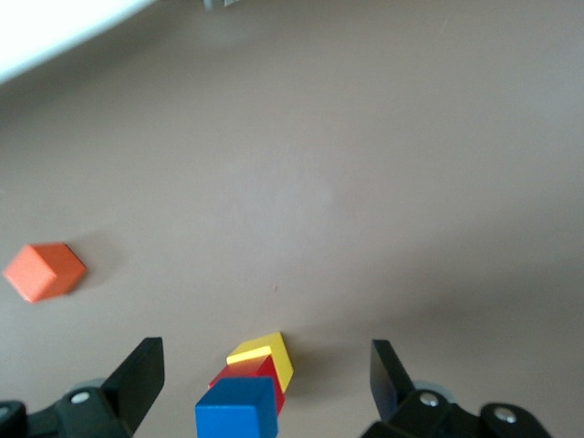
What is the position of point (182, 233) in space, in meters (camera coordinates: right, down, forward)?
(-0.132, 0.015, 0.418)

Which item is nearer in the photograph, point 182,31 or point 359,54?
point 359,54

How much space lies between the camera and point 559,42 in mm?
347

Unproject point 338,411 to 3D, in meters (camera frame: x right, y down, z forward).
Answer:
(0.048, 0.210, 0.385)

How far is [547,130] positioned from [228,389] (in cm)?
38.3

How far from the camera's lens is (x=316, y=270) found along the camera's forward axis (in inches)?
15.36

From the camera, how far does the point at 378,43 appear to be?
0.379 metres

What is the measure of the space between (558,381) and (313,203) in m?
0.303

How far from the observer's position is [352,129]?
15.09 inches

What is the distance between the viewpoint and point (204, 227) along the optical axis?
16.28 inches

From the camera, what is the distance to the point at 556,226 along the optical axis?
1.140 feet

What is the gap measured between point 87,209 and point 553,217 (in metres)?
0.527

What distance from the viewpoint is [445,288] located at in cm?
36.6

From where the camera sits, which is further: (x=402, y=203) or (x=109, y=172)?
(x=109, y=172)

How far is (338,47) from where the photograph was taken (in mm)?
386

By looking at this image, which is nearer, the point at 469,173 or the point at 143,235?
the point at 469,173

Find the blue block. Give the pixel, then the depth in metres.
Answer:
(235, 410), 0.243 metres

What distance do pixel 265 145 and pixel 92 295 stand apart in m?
0.287
